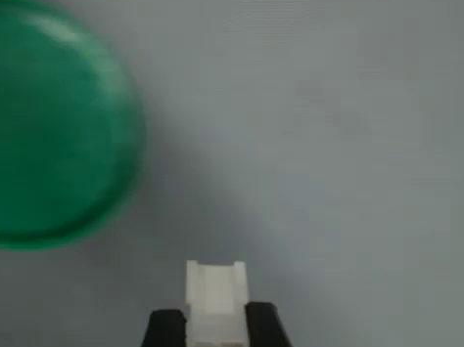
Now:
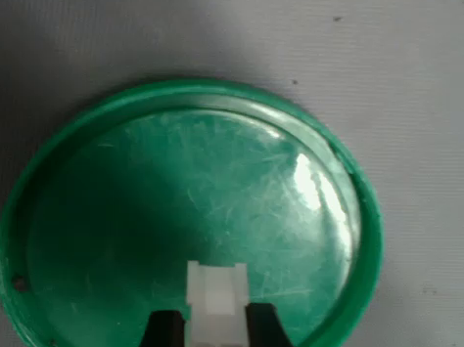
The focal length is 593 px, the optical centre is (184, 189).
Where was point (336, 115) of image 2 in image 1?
[90, 18]
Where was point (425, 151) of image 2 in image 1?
[159, 41]
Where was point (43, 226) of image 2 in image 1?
out of view
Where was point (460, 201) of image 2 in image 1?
[196, 78]
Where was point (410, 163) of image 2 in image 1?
[152, 51]
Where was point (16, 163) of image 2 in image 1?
out of view
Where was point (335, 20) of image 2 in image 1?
out of view
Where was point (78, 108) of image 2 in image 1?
out of view
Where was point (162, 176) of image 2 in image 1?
out of view
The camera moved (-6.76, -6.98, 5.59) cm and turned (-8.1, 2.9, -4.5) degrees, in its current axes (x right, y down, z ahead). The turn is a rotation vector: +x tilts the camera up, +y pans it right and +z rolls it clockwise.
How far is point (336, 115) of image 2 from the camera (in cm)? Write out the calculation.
Match in image 1: (90, 18)
Lens distortion: small
Corrected for the turn = (90, 18) rotated by (8.1, -2.9, 4.5) degrees = (71, -88)
Shift in x = 71 - 336 = -265 px
Pixels from centre = 71 - 184 = -113 px
Depth = (focal length * move right - pixels from centre * move ahead) / shift = (593 * (-6.76) - (-113) * 5.59) / (-265) = (-4008.68 - (-631.67)) / (-265) = -3377.01 / (-265) = 12.7 cm
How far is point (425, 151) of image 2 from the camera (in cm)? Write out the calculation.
Match in image 1: (159, 41)
Lens distortion: small
Corrected for the turn = (159, 41) rotated by (8.1, -2.9, 4.5) degrees = (143, -55)
Shift in x = 143 - 425 = -282 px
Pixels from centre = 143 - 184 = -41 px
Depth = (focal length * move right - pixels from centre * move ahead) / shift = (593 * (-6.76) - (-41) * 5.59) / (-282) = (-4008.68 - (-229.19)) / (-282) = -3779.49 / (-282) = 13.4 cm
